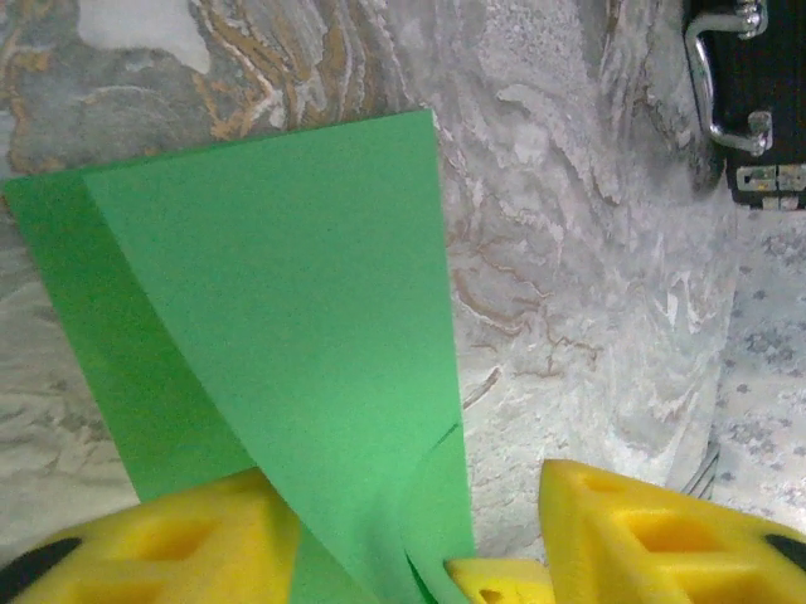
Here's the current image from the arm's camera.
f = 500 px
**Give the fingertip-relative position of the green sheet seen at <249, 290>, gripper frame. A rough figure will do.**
Should be 35 mm to the left, 29 mm up and 25 mm forward.

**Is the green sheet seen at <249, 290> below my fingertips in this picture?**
No.

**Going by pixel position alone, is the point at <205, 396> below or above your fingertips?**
The point at <205, 396> appears above the fingertips in the camera image.

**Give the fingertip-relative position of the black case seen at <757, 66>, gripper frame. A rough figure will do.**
Should be 200 mm to the right, 74 mm up and 252 mm forward.

